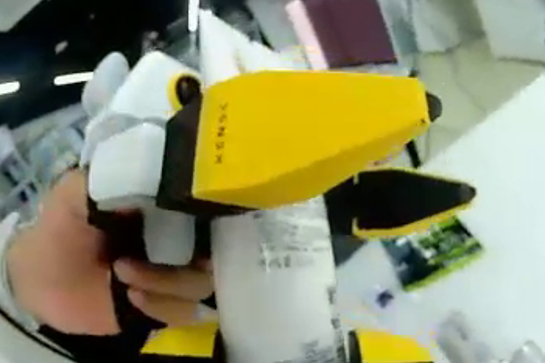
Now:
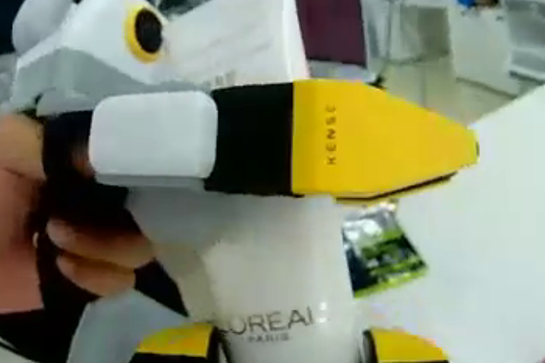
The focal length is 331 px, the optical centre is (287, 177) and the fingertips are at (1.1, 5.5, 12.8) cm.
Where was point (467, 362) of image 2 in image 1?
[530, 337]
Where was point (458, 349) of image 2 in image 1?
[520, 325]
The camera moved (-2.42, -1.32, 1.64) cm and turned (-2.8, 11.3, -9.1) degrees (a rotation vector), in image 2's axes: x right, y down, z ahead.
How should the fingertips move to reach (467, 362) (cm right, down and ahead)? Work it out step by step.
In image 1: (530, 337)
Lens distortion: too large to triangulate
Depth by eye ≈ 26.8 cm
Right of the camera ≈ 18.8 cm
Down from the camera ≈ 19.3 cm
Offset = (right, down, depth) - fingertips = (18.8, 19.3, 26.8) - (1.1, 5.5, 12.8) = (17.7, 13.8, 14.0) cm
Is that point where the fingertips would close? no
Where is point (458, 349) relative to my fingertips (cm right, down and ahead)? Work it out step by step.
In image 1: (520, 325)
Lens distortion: too large to triangulate
Depth by eye ≈ 28.4 cm
Right of the camera ≈ 18.2 cm
Down from the camera ≈ 18.4 cm
Offset = (right, down, depth) - fingertips = (18.2, 18.4, 28.4) - (1.1, 5.5, 12.8) = (17.1, 12.9, 15.6) cm
Is that point where the fingertips would close? no
